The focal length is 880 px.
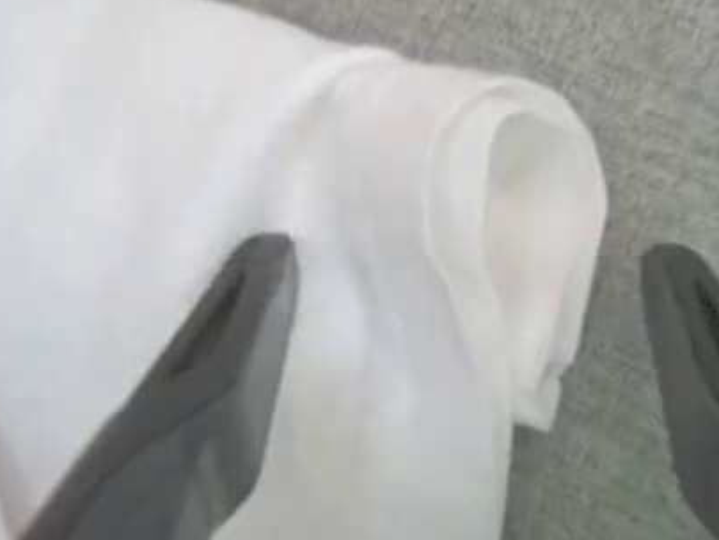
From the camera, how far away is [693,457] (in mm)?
84

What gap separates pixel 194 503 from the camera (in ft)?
0.260

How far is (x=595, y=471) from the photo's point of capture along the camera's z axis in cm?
10.7

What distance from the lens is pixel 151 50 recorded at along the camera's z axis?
0.376 ft

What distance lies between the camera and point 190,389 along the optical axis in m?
0.086

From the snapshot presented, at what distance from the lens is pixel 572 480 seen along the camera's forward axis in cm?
10.8

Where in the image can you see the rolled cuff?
[522, 205]
